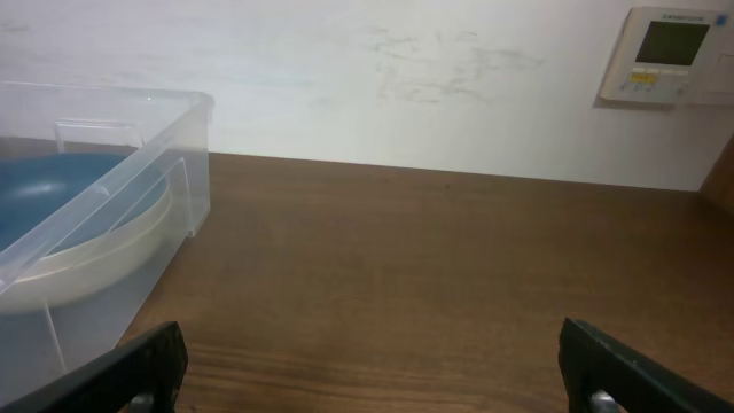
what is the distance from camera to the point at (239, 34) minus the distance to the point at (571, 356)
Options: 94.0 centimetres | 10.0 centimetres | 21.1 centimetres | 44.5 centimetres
44.5 centimetres
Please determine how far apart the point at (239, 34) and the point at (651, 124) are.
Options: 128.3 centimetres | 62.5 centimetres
62.5 centimetres
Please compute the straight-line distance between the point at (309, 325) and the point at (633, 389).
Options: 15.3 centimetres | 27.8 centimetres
27.8 centimetres
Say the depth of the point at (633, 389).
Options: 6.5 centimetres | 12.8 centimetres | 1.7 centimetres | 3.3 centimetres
6.5 centimetres
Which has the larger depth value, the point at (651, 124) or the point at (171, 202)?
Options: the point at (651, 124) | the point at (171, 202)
the point at (651, 124)
